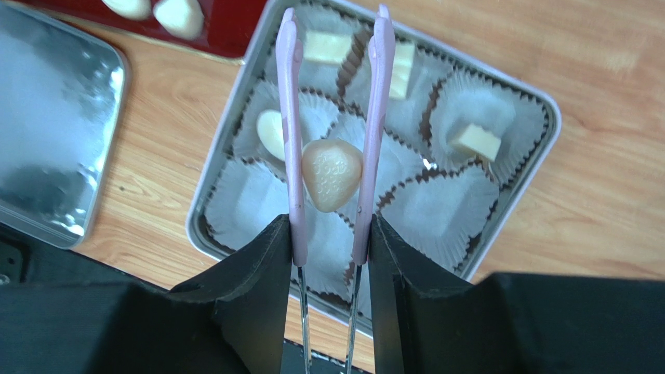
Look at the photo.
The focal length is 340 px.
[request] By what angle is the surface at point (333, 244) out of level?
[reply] 18 degrees
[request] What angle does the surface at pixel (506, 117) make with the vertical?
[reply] 59 degrees
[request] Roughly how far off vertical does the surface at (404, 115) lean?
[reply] 66 degrees
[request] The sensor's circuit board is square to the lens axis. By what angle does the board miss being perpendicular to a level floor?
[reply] 77 degrees
